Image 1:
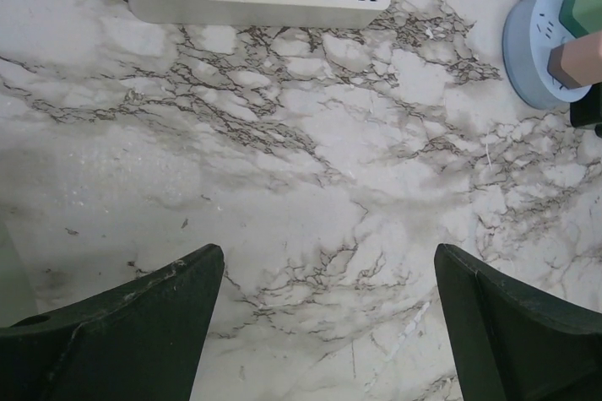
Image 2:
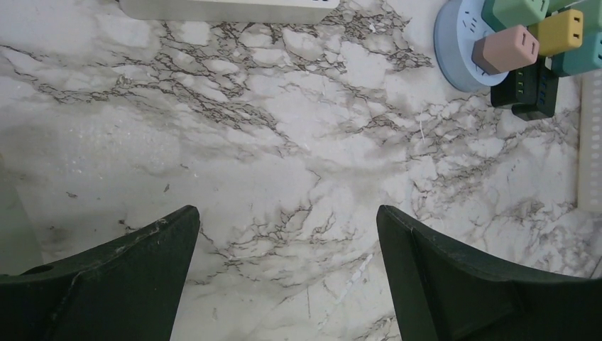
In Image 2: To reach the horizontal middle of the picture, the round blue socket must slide left.
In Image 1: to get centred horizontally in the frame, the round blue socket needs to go left.
